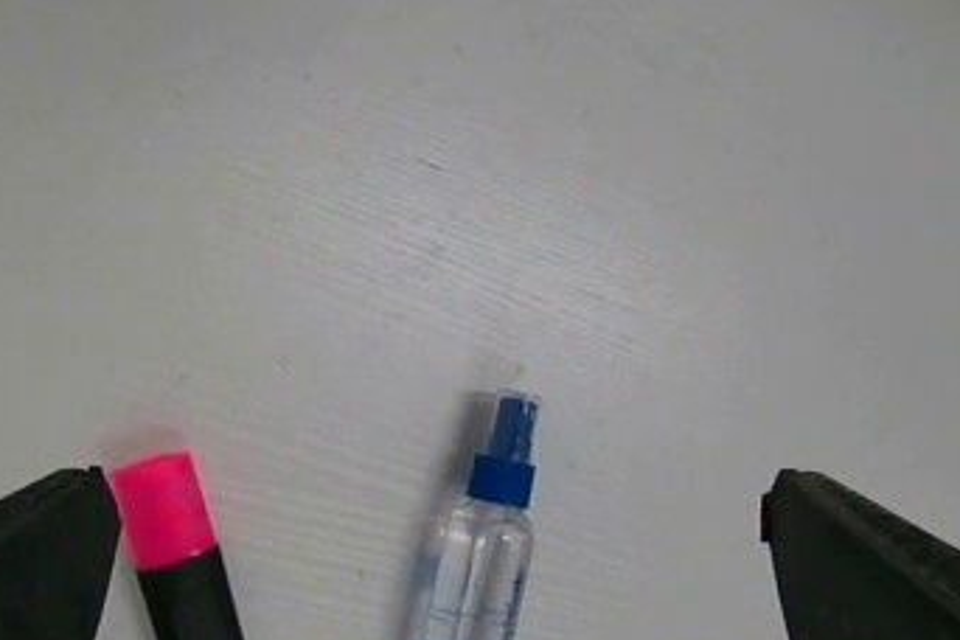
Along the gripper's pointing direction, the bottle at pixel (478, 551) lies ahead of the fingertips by 11.4 cm.
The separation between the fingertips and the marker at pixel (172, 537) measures 22.6 cm.
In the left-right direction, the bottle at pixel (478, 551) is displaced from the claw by 0.5 cm right.
